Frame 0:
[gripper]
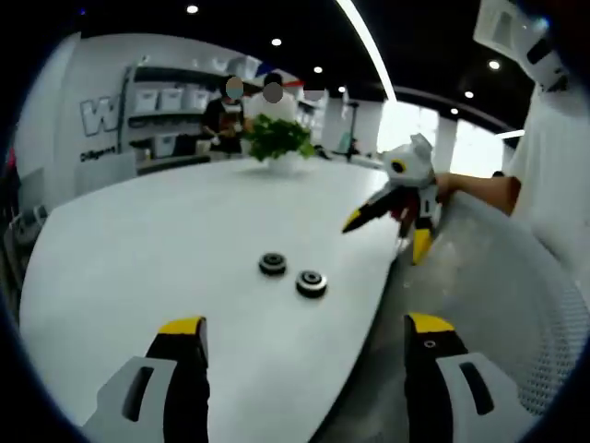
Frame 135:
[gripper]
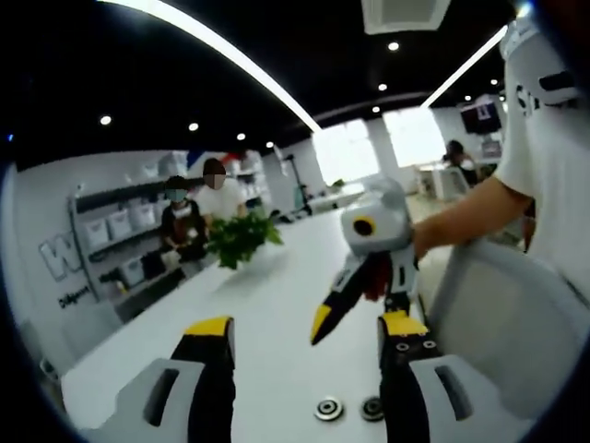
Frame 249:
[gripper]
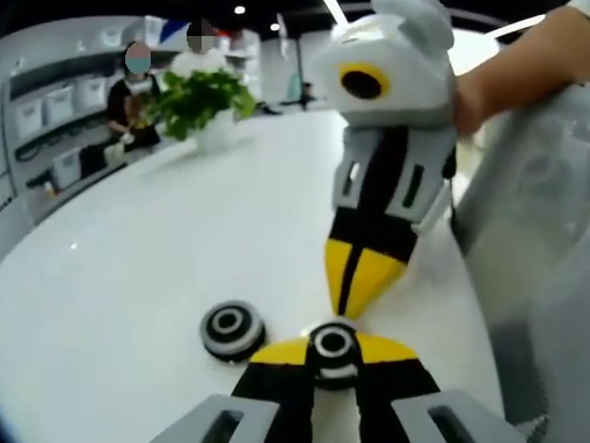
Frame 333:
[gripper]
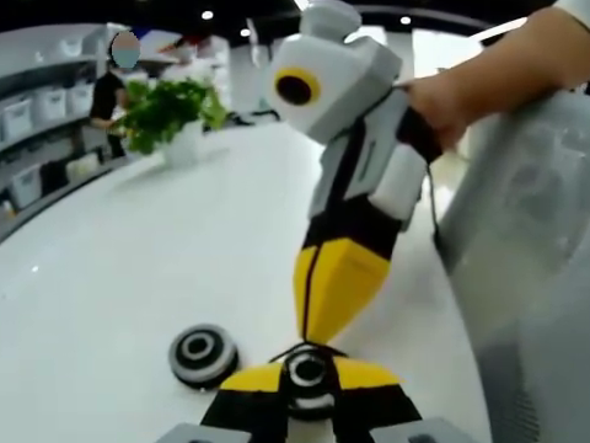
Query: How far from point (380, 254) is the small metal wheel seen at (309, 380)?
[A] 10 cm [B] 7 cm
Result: [B] 7 cm
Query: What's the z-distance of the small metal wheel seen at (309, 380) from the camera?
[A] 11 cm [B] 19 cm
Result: [A] 11 cm
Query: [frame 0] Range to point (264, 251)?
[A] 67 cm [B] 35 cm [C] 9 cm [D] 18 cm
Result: [B] 35 cm
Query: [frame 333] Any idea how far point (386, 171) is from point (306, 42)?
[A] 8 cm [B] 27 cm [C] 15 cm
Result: [A] 8 cm
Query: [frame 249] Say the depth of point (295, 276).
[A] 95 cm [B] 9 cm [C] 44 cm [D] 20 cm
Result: [D] 20 cm
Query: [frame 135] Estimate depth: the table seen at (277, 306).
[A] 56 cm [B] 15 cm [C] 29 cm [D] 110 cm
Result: [A] 56 cm
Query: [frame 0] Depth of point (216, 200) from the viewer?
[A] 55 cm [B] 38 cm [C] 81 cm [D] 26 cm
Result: [A] 55 cm
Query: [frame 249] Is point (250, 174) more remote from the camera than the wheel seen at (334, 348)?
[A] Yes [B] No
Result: [A] Yes
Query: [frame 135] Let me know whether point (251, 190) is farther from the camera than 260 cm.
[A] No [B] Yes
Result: [B] Yes
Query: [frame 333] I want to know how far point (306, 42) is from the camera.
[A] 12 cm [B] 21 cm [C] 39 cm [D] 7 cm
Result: [A] 12 cm
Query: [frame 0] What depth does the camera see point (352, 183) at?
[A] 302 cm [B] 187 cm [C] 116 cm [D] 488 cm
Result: [C] 116 cm
